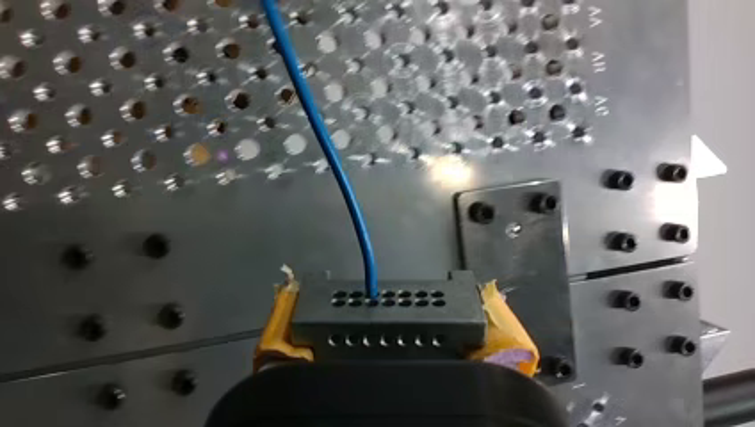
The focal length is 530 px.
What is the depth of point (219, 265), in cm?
22.6
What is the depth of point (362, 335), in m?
0.112
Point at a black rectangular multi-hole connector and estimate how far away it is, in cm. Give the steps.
Location: (421, 322)
Opposite edges: (294, 315), (483, 315)
Size in pixels = 483 - 294 = 189 px
Physical size: about 4.0 cm
Depth = focal length * physical size / size in pixels = 530 * 4.0 / 189 = 11.2 cm
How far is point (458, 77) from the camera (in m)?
0.236
